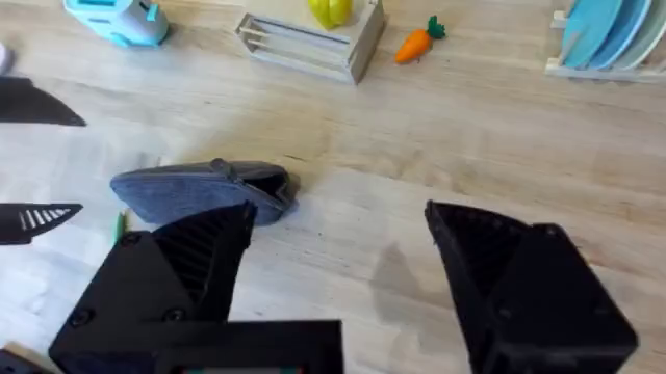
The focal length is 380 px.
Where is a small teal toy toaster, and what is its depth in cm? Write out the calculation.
Location: (128, 21)
Endpoints: (83, 23), (168, 23)
Span in pixels = 168 − 83 = 85 px
Real span ≈ 13.1 cm
Distance = focal length × real span ÷ span in pixels = 380 × 13.1 ÷ 85 = 58.6 cm
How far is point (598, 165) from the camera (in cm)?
44.3
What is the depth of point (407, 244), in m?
0.468
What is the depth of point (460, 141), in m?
0.485
